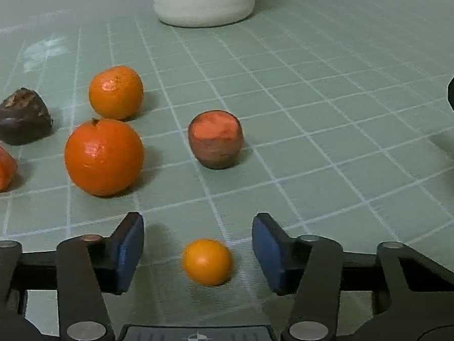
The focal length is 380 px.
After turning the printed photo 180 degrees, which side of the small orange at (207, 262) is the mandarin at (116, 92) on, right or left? Right
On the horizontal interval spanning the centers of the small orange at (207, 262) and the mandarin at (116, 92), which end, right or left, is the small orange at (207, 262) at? Right
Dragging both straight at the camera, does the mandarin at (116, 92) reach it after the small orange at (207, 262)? Yes
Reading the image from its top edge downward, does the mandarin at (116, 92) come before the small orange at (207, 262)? Yes
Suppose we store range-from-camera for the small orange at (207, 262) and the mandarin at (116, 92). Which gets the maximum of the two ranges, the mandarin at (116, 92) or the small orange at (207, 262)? The mandarin
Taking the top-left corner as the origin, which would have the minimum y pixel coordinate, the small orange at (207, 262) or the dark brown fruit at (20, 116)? The dark brown fruit
